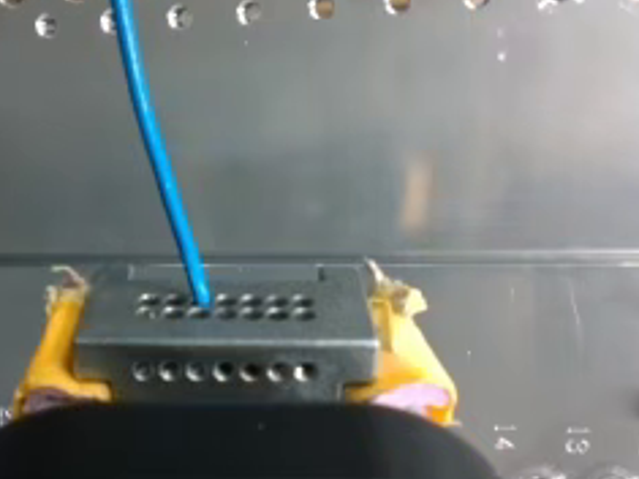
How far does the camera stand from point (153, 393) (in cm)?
11.9

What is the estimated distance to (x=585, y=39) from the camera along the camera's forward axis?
0.721 feet

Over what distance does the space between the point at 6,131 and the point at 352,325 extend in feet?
0.534

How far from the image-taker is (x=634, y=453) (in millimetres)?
245

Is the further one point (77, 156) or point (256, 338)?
point (77, 156)

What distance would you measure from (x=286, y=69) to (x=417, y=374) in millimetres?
128

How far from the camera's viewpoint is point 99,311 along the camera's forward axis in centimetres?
12.3

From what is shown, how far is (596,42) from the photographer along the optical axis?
0.220 m

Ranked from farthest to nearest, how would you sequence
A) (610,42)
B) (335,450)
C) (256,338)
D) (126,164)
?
(126,164) > (610,42) > (256,338) > (335,450)

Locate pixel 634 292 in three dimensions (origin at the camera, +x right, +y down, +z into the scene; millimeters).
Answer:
(85, 15, 234)

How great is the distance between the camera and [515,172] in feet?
0.754

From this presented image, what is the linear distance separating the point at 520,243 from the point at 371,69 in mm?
63

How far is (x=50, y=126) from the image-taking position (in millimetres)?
240

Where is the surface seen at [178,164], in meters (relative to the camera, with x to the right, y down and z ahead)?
(-0.042, -0.022, 0.239)

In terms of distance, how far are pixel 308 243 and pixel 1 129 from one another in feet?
0.329

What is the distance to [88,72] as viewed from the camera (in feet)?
0.770

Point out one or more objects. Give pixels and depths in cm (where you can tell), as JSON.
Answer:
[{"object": "blue cable", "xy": [150, 123]}, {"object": "grey connector", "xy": [221, 322], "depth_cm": 12.1}]

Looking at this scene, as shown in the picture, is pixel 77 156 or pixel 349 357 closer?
pixel 349 357
